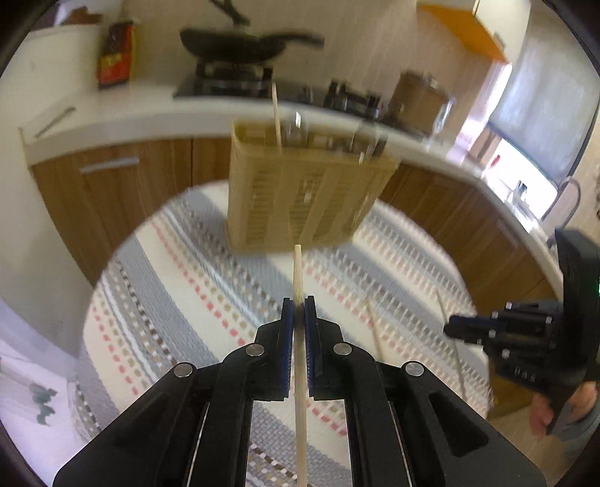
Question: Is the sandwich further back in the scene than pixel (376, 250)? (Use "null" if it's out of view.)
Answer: null

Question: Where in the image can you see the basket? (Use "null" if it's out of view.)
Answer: (300, 198)

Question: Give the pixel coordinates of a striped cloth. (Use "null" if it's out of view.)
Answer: (195, 285)

